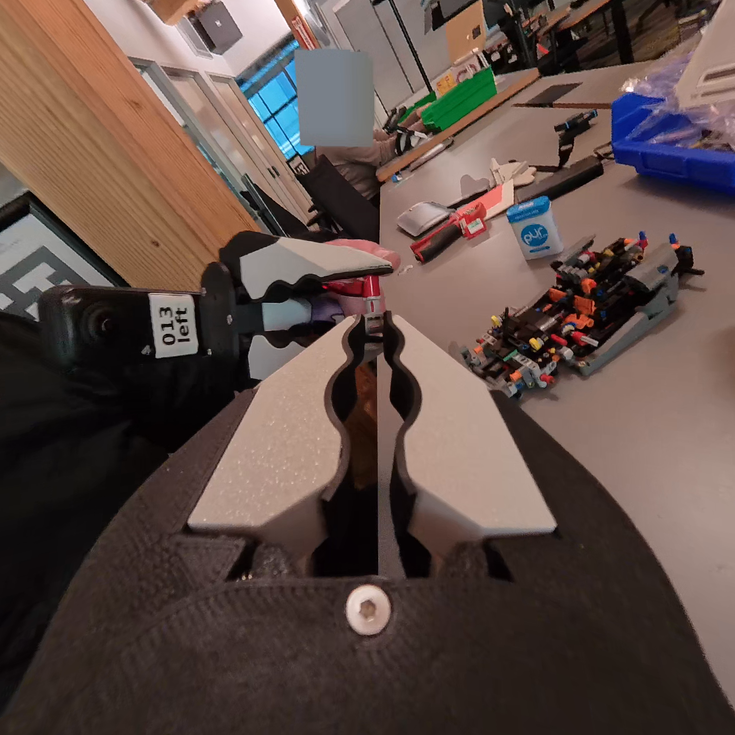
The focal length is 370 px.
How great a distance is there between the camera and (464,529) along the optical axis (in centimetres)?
6.5

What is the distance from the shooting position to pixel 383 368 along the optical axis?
520 mm

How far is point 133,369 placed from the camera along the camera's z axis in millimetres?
380

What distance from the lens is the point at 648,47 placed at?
3.452 metres

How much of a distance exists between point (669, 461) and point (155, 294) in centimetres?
34.1

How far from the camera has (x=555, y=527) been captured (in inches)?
2.54

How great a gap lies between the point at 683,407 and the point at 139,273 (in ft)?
2.249

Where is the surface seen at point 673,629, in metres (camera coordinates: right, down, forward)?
(0.042, 0.036, 0.052)

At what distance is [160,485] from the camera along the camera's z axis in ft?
0.234

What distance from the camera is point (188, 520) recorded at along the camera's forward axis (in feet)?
0.215

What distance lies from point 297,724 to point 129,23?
5119 millimetres

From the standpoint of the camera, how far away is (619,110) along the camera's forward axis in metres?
0.471

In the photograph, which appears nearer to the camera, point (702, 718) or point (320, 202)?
point (702, 718)

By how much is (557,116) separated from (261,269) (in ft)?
3.629

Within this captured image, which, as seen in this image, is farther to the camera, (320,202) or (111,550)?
(320,202)

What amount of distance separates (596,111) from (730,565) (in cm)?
87.0

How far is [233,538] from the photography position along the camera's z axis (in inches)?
2.50

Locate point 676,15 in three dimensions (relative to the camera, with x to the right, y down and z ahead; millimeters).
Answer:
(3123, -3563, 3575)

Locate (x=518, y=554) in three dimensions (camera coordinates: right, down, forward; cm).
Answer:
(2.4, 3.0, 6.1)

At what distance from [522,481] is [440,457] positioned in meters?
0.016
